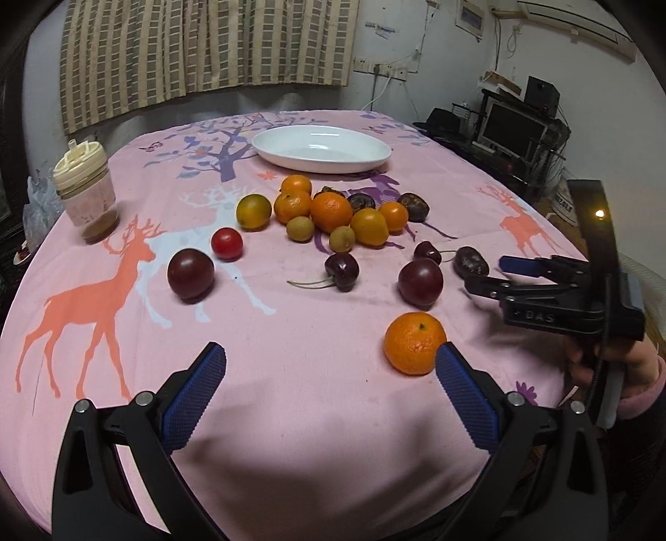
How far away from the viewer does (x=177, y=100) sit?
2.729ft

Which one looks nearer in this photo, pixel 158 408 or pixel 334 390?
pixel 158 408

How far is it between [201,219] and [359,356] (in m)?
0.233

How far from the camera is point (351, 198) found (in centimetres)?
29.4

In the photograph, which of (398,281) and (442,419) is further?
(398,281)

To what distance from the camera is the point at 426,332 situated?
15.3 centimetres

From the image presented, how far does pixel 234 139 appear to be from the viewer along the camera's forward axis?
19.23 inches

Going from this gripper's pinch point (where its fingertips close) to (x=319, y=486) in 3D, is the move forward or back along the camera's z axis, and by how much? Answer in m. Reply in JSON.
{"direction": "back", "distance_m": 0.027}

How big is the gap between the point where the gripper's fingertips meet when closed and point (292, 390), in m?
0.049

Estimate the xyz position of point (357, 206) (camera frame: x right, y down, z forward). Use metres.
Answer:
(0.033, -0.079, 0.290)

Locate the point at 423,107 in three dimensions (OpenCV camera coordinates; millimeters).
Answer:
(587, -1034, 1273)

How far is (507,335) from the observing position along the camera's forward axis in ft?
0.600

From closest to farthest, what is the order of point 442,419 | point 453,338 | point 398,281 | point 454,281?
point 442,419 < point 453,338 < point 398,281 < point 454,281

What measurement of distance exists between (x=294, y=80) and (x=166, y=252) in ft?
3.738

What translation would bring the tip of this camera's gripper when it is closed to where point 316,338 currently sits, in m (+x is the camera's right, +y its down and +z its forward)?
(-0.009, 0.012, 0.050)

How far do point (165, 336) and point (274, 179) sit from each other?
0.273 metres

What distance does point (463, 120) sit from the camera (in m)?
1.259

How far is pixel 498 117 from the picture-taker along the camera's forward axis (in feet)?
3.723

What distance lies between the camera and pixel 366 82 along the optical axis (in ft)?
3.588

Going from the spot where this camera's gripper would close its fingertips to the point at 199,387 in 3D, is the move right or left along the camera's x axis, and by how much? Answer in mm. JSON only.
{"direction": "left", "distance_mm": 49}

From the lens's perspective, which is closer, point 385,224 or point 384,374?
point 384,374

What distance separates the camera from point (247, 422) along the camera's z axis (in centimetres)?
12.9

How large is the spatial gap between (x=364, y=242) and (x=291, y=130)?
14.98 inches

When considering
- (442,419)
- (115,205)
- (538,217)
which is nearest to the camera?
(442,419)

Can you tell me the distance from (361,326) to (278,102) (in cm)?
125.8

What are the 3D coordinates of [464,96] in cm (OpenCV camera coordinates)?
(90.3, -118.5, 122.9)
